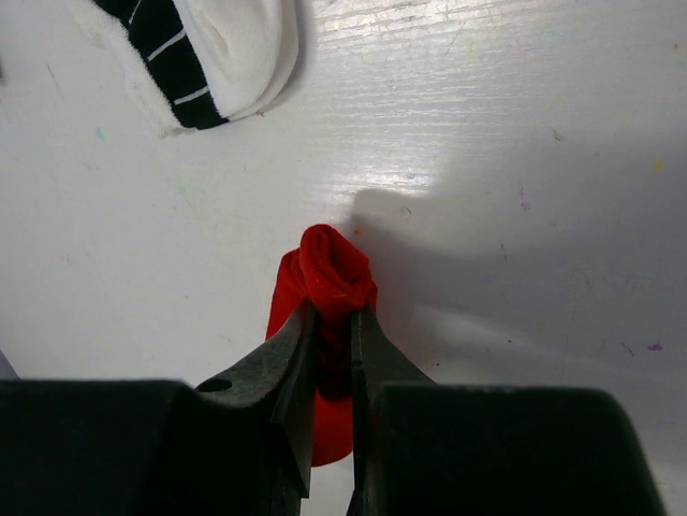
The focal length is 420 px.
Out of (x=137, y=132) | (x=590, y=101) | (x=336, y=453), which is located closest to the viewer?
(x=590, y=101)

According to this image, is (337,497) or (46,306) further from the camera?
(46,306)

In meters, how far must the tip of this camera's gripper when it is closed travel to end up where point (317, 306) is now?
0.02

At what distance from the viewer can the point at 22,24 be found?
195mm

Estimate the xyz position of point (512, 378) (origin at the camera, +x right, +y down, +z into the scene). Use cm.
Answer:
(5.7, 4.4, 14.9)

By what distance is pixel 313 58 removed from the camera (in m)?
0.13

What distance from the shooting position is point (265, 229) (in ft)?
0.58

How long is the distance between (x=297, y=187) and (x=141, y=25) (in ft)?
0.25

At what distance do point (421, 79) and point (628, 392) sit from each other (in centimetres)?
11.4

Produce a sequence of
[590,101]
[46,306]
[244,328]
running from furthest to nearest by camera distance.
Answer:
[46,306], [244,328], [590,101]

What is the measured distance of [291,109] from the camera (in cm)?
14.3

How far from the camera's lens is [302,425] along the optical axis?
9.4cm

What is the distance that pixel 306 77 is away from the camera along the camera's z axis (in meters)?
0.14

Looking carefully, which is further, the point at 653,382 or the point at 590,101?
the point at 653,382

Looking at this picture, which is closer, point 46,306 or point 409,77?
point 409,77

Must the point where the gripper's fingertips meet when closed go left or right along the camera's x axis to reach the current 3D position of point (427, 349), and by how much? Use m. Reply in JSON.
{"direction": "right", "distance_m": 0.034}

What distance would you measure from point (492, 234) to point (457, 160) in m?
0.03

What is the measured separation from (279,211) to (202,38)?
65 millimetres

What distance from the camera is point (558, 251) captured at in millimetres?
121

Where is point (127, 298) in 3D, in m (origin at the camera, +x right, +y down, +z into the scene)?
(-0.145, 0.027, 0.271)

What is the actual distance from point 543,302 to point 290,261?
0.276 ft

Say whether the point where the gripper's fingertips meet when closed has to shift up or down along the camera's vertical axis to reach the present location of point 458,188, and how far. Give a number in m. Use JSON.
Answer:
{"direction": "up", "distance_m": 0.039}

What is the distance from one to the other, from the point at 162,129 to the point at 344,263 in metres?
0.09

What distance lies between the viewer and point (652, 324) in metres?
0.12

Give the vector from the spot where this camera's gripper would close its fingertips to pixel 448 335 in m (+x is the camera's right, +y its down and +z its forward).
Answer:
(0.041, 0.011, 0.005)

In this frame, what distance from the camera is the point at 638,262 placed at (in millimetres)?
111

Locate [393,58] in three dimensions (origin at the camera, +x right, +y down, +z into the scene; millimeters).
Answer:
(12, -56, 119)
